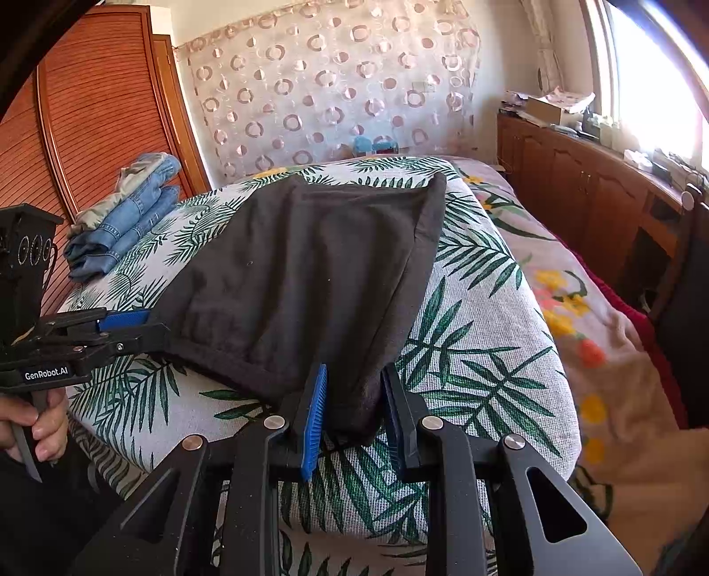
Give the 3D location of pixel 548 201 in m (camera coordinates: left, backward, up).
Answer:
(-1.088, -1.188, 0.565)

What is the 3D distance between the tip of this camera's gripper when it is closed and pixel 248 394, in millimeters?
59

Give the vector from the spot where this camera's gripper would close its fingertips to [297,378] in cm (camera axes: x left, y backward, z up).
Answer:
(2.9, -0.3, -0.1)

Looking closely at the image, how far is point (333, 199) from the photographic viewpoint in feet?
0.88

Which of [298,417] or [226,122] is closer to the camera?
[298,417]

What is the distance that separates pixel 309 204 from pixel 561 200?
4.767 ft

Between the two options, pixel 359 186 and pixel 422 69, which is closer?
pixel 359 186

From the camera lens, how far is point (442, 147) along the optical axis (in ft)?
5.66

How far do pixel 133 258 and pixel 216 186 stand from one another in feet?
7.23

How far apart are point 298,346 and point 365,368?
0.04m

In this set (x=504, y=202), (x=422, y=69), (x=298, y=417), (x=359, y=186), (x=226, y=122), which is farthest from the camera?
(x=226, y=122)

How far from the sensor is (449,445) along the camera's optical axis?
6.4cm

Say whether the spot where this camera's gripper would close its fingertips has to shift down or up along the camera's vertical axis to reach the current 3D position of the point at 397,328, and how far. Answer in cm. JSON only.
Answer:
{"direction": "up", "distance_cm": 2.4}

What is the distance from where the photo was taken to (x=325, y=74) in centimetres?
144.5

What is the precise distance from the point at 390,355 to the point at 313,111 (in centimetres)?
210.4

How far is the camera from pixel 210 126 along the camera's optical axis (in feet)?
5.55

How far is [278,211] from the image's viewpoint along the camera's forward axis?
0.844 feet

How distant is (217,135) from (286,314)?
2.37 meters

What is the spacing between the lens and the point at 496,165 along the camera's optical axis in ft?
5.61

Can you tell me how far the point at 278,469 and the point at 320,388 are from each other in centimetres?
3.9

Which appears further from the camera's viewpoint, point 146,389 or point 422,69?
point 422,69

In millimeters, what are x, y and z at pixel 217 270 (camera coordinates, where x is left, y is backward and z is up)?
(107, -199, 26)

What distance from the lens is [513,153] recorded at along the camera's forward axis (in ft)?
4.75

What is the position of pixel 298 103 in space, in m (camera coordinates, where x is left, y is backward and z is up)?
(0.400, -1.608, 1.450)

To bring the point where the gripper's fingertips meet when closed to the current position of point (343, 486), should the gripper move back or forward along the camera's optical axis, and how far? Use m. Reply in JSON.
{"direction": "back", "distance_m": 0.033}

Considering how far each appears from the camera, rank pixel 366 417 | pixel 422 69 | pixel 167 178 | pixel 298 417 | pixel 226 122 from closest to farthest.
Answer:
pixel 298 417 → pixel 366 417 → pixel 167 178 → pixel 422 69 → pixel 226 122

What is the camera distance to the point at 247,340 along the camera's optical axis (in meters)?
0.15
